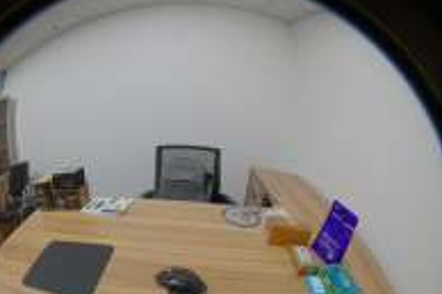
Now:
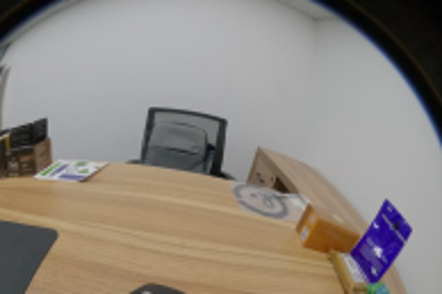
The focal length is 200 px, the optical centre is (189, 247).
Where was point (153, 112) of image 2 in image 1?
[160, 150]
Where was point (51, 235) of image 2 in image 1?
[109, 249]
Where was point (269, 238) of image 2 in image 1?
[242, 241]
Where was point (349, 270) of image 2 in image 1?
[299, 255]
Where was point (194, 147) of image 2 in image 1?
[196, 176]
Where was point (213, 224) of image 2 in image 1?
[205, 236]
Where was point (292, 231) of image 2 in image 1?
[260, 234]
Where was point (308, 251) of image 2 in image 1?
[270, 247]
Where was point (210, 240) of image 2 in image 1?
[202, 245]
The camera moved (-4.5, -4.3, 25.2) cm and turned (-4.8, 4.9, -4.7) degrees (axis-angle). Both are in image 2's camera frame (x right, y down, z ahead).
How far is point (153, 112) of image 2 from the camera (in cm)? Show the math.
Same point in image 1: (160, 150)
Lens distortion: too large to triangulate
Depth by eye ≈ 86.4 cm
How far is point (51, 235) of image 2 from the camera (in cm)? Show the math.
Same point in image 1: (109, 249)
Lens distortion: too large to triangulate
Depth by eye ≈ 27.3 cm
